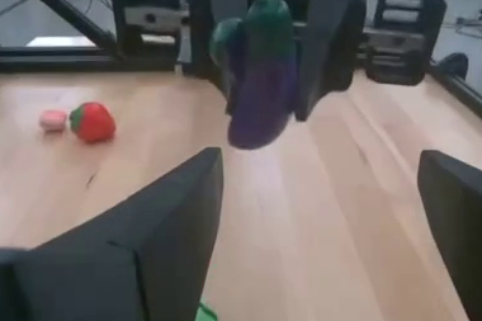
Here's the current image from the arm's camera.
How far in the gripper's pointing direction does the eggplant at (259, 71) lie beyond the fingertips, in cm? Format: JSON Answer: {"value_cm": 4.8}
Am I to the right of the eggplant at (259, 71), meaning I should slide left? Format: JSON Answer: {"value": true}
